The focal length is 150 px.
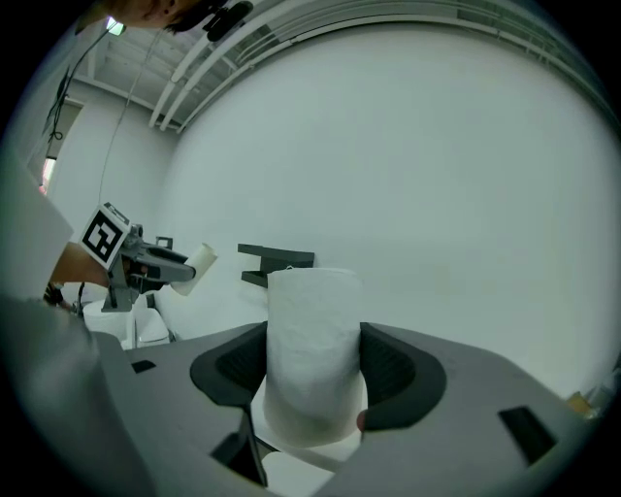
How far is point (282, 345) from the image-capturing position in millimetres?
73

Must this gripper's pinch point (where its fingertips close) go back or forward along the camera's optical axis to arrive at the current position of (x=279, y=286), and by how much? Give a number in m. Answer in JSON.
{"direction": "back", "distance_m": 0.022}

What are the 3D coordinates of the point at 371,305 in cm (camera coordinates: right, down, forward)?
(12.4, 12.0, 28.7)

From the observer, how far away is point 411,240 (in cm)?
26.2

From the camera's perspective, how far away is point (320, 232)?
0.345 m

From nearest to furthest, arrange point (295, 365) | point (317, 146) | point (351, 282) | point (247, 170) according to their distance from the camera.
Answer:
1. point (295, 365)
2. point (351, 282)
3. point (317, 146)
4. point (247, 170)

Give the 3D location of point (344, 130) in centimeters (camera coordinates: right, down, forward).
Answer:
(9.0, -32.9, 33.8)

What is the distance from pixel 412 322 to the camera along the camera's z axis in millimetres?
247

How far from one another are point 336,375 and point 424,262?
0.280 meters

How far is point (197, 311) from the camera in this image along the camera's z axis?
593mm

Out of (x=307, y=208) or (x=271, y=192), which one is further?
(x=271, y=192)

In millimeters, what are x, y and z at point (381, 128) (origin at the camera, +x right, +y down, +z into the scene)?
(180, -312, 296)

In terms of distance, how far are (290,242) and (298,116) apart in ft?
1.485

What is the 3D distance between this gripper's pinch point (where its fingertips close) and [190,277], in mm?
220

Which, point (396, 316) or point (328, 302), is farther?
point (396, 316)

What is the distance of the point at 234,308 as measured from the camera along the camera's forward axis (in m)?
0.466

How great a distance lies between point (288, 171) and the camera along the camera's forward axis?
403 millimetres

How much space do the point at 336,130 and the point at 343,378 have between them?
50.2cm

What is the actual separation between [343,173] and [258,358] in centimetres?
37.6

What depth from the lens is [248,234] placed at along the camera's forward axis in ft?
1.481

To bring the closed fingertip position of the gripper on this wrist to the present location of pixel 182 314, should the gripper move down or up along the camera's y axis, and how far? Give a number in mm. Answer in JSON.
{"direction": "down", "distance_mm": 358}

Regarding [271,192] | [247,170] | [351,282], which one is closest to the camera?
[351,282]

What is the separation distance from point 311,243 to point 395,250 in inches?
7.39

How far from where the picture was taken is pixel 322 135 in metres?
0.366

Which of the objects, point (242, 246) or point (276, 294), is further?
point (242, 246)

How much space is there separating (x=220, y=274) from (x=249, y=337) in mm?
548

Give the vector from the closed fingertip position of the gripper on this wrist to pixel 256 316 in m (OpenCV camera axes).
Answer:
(-0.169, 0.161, 0.313)
